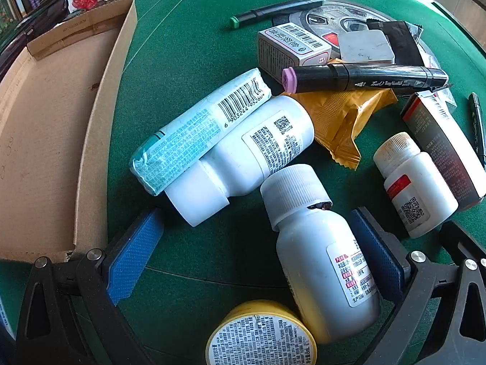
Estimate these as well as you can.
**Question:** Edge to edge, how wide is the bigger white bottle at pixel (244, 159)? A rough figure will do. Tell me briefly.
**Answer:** Approximately 1 inch.

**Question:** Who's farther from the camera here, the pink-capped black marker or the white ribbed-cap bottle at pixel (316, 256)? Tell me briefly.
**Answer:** The pink-capped black marker.

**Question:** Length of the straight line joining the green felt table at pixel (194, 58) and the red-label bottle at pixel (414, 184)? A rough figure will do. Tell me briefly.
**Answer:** Around 8 inches.

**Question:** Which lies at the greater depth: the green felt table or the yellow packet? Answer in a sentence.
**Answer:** The green felt table is more distant.

